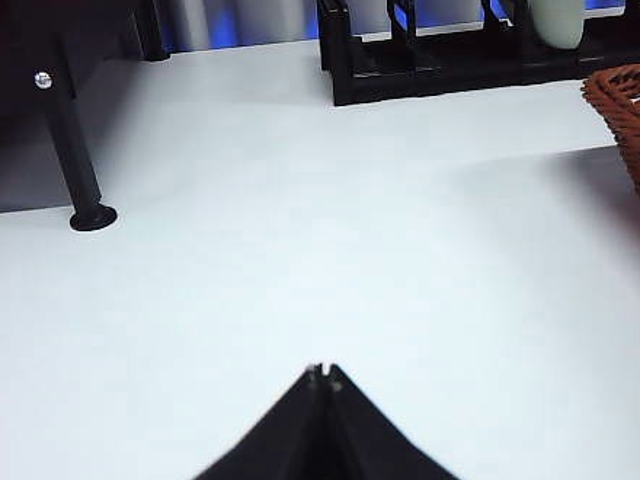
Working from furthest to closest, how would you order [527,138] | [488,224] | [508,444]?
[527,138] > [488,224] > [508,444]

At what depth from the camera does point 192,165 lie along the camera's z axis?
1.615 feet

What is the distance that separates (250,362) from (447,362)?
88 millimetres

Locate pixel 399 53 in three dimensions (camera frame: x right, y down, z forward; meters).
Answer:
(0.074, -0.176, 0.625)

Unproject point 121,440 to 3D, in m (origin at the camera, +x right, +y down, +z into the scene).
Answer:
(-0.080, 0.081, 0.266)

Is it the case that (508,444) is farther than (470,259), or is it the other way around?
(470,259)

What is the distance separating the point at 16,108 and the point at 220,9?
456 millimetres

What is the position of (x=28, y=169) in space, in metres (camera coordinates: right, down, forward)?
(-0.221, -0.053, 0.505)

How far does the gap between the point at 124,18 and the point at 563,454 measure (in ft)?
1.570

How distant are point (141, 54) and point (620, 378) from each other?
2.083 feet

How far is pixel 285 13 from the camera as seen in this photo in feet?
2.510

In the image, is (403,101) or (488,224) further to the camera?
(403,101)

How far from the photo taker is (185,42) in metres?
0.766

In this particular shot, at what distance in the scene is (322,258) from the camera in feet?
1.219

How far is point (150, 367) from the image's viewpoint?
0.303 m

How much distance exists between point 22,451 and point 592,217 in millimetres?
320

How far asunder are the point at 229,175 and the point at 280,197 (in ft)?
0.179

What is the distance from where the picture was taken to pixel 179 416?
0.274 meters

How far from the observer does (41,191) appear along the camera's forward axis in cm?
47.2

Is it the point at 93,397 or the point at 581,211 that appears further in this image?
the point at 581,211

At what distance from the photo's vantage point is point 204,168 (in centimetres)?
48.8

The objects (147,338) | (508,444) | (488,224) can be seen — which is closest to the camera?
(508,444)

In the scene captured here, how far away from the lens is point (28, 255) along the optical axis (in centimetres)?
39.6
